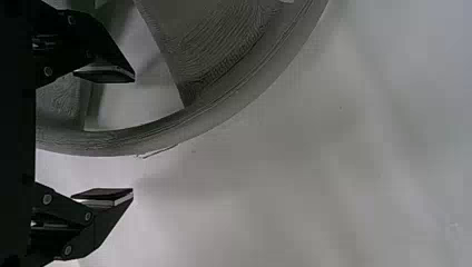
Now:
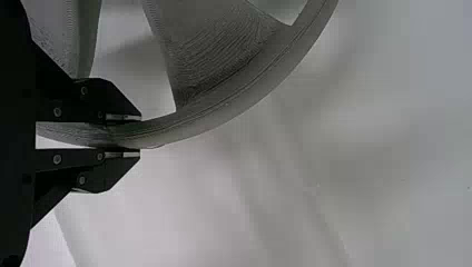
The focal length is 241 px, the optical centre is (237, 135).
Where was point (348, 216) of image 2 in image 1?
out of view
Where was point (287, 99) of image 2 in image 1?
[404, 93]
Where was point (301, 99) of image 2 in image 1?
[427, 92]
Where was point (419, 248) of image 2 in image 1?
out of view
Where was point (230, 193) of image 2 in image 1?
[318, 235]
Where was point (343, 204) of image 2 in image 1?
out of view
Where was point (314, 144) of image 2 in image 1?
[449, 161]
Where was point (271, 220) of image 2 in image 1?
out of view
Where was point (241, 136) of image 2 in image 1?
[331, 153]
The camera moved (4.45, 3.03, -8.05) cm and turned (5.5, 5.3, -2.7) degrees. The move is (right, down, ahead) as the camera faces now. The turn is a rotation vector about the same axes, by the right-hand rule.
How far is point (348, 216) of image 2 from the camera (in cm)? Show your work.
In image 1: out of view, so can't triangulate
Depth ≈ 24.2 cm
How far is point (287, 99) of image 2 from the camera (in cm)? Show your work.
In image 1: (404, 93)
Lens distortion: small
Without the rotation = (404, 93) rotated by (-5.5, -5.3, 2.7) degrees = (373, 125)
Disparity in x = 373 - 287 = 86 px
Pixels from centre = 373 - 237 = 136 px
Depth = (focal length * move right - pixels from centre * move ahead) / disparity = (241 * 4.45 - 136 * (-8.05)) / 86 = (1072.45 - (-1094.8)) / 86 = 2167.25 / 86 = 25.2 cm
